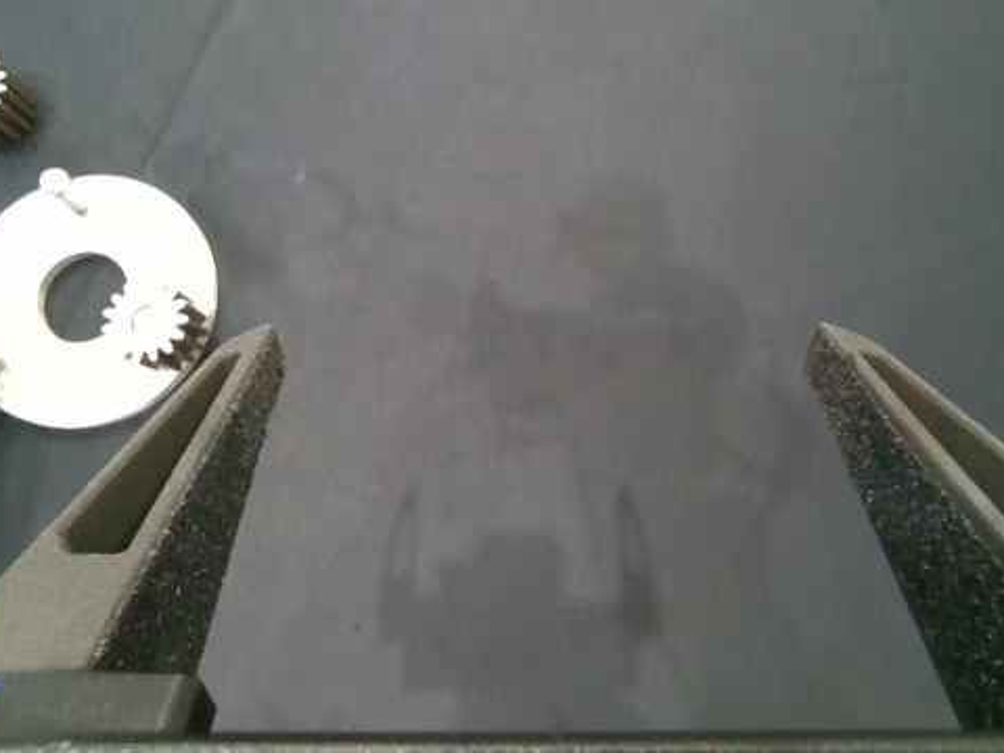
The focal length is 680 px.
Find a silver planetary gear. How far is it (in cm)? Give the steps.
Location: (153, 325)
Edges: (139, 363), (170, 290)
Size in pixels = sqrt((170 - 139)^2 + (363 - 290)^2) = 79 px
Actual size ≈ 3.7 cm
Depth = focal length * actual size / size in pixels = 680 * 3.7 / 79 = 31.8 cm
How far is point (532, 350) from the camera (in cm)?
34.8
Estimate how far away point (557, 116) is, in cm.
37.4
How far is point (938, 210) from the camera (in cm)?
35.7
